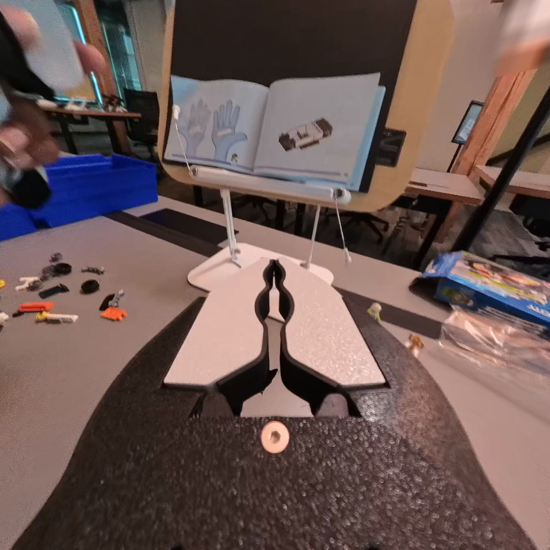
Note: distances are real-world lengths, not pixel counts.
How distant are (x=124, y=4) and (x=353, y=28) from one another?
6564 millimetres

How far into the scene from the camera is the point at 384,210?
9.995ft

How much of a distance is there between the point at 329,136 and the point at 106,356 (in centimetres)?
34.6

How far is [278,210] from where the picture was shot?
2147 mm

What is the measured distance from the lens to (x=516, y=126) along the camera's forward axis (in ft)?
12.492

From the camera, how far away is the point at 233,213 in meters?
2.516

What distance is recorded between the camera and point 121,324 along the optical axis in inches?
11.89

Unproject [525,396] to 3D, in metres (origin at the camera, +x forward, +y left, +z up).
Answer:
(0.262, -0.284, -0.138)

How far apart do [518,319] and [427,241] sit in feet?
5.167

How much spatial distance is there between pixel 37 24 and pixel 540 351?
0.555 meters

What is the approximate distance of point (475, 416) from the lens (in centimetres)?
24.0

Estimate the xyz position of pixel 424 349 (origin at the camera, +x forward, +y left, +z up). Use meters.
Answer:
(0.307, -0.199, -0.098)

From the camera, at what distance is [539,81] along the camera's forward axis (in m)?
3.317

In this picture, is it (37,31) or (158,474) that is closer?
(158,474)

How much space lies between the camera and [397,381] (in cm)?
6.4

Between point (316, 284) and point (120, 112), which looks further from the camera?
point (120, 112)
